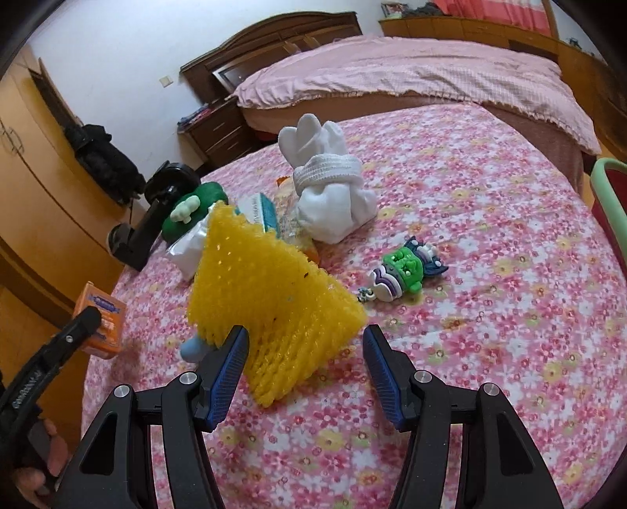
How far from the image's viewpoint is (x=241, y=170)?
0.304m

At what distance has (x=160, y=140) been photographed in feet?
4.769

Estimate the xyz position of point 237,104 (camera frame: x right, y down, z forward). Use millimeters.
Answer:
(-498, -1154, 1373)

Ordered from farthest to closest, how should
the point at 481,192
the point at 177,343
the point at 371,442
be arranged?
the point at 177,343 → the point at 481,192 → the point at 371,442

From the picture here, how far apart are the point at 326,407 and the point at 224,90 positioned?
209.2 cm

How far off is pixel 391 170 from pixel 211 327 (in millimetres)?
182

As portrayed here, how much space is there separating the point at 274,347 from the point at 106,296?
155mm

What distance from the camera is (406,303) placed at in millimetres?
122

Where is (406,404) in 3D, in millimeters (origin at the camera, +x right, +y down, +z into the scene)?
(32, 45, 65)

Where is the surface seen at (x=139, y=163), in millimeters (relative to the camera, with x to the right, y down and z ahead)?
(-1331, -824, 1436)

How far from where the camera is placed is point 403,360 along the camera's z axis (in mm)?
83

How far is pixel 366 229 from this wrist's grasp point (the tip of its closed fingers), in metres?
0.081

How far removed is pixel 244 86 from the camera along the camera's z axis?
134.6cm

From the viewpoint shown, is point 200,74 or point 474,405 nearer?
point 474,405

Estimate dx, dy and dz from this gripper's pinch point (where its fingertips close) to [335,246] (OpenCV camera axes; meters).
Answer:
(0.017, -0.051, 0.033)

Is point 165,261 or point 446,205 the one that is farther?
point 165,261

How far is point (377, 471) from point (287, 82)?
58.79 inches

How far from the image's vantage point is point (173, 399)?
0.203 feet

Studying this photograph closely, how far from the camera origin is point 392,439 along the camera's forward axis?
8.5 centimetres

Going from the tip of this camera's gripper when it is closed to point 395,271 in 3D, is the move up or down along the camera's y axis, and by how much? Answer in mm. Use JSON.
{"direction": "up", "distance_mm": 34}

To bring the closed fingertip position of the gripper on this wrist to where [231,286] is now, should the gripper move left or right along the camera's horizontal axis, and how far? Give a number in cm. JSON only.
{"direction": "left", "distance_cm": 3.6}

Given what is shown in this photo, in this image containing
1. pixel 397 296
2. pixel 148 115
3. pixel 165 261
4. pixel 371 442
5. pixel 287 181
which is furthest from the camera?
pixel 148 115

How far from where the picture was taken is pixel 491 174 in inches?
5.71

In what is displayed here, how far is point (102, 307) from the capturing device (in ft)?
0.453

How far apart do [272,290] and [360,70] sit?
108.5 cm

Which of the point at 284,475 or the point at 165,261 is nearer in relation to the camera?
the point at 284,475

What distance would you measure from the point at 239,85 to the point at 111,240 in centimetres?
177.4
